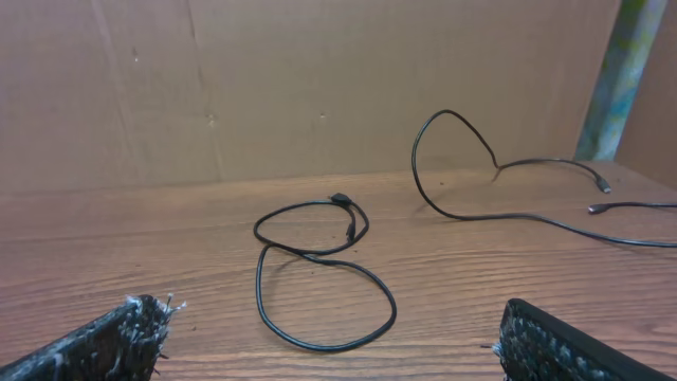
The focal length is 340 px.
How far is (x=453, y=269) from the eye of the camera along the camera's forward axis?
1.268 feet

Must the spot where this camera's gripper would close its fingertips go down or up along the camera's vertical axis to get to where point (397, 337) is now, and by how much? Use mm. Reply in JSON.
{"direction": "down", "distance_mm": 99}

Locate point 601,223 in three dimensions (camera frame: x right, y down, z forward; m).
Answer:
(0.355, 0.047, 0.453)

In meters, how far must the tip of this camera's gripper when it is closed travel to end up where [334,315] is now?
0.255

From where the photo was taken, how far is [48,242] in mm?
475

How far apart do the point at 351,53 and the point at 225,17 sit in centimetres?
20.3

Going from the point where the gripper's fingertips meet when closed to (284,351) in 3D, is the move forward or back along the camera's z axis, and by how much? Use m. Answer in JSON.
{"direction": "forward", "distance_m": 0.205}

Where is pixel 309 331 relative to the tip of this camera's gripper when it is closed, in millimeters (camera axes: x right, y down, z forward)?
(-24, 98, 224)

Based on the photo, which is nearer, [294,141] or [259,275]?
[259,275]

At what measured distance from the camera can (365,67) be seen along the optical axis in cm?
56.5

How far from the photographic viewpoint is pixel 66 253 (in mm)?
449

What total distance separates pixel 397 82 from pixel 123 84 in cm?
45.3

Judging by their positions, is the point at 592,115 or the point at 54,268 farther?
the point at 592,115

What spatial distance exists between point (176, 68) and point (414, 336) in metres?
0.526

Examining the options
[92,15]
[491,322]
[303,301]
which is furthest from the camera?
[92,15]

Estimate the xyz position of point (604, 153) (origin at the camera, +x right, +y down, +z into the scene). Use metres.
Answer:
(0.510, -0.066, 0.645)

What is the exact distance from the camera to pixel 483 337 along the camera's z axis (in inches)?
11.91

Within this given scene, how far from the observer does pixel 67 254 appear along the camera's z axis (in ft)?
1.473

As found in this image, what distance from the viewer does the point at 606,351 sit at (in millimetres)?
65

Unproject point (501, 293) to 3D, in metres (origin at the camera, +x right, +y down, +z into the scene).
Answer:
(0.170, 0.107, 0.349)

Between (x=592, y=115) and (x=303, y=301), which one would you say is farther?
(x=592, y=115)

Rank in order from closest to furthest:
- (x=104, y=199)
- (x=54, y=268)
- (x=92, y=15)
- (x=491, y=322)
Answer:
1. (x=491, y=322)
2. (x=54, y=268)
3. (x=92, y=15)
4. (x=104, y=199)

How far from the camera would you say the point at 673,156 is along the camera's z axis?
1.744ft

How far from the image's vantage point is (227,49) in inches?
21.46

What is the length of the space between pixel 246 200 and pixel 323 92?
220 millimetres

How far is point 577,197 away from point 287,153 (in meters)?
0.474

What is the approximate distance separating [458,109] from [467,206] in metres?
0.190
